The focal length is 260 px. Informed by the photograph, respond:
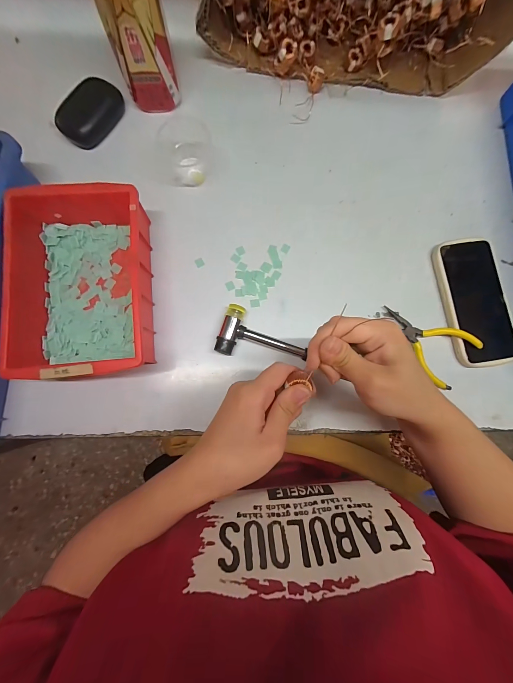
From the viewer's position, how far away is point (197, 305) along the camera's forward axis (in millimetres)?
333

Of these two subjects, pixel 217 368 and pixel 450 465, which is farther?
pixel 217 368

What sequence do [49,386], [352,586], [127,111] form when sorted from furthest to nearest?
1. [127,111]
2. [49,386]
3. [352,586]

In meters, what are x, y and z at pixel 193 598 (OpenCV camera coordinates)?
(-0.038, 0.156, 0.160)

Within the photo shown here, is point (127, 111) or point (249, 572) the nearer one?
point (249, 572)

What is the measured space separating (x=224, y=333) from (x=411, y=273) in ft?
0.861

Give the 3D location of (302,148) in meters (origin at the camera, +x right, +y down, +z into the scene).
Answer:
(0.064, -0.269, 0.368)

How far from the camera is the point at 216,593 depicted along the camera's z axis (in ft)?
0.534

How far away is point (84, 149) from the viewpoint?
34.7 cm

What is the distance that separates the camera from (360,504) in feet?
0.711

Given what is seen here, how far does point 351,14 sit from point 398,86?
105mm

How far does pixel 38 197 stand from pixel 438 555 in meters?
0.475

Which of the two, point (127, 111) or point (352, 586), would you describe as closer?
point (352, 586)

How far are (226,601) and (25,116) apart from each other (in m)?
0.578

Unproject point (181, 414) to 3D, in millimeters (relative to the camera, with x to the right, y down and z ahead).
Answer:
(-90, 88, 318)

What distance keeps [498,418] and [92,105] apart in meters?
0.653

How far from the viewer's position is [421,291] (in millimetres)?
349

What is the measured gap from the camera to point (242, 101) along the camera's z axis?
0.372m

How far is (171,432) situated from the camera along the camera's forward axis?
0.314 m

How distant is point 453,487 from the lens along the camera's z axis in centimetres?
24.3

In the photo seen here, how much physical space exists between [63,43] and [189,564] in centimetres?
67.7

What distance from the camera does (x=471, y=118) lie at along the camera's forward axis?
14.91 inches

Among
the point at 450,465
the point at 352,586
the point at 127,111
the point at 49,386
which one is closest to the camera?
the point at 352,586
